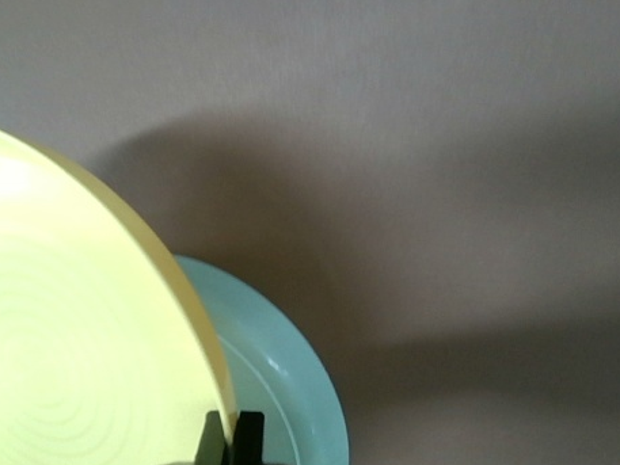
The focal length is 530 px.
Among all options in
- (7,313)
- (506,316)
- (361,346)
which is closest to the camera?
(7,313)

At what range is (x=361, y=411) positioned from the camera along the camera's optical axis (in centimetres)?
22.6

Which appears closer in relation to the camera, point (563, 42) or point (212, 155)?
point (563, 42)

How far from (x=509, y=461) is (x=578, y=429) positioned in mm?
30

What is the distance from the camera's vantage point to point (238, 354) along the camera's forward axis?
233 millimetres

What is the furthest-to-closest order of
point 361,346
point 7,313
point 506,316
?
point 361,346, point 506,316, point 7,313

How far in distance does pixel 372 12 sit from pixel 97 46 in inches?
4.84

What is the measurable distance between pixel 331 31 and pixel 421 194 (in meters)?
0.07

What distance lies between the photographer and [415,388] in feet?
0.71

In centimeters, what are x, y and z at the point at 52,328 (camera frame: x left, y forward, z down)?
(8.4, 16.5, 3.2)

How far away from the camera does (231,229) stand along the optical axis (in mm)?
228

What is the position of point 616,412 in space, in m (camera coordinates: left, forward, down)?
(-0.111, 0.194, 0.066)

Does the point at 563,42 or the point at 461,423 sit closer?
the point at 563,42

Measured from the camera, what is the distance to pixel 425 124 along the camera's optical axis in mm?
193

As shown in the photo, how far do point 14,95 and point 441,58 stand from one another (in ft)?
0.66

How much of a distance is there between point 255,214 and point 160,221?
0.160ft

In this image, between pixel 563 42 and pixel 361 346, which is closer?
pixel 563 42

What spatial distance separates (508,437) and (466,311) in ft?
0.18

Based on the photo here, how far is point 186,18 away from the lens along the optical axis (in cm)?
21.3

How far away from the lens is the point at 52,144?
0.817 ft

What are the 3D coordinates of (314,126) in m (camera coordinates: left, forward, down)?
(-0.001, 0.207, -0.041)

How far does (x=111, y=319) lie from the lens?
0.16 m

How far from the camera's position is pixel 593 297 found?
188mm
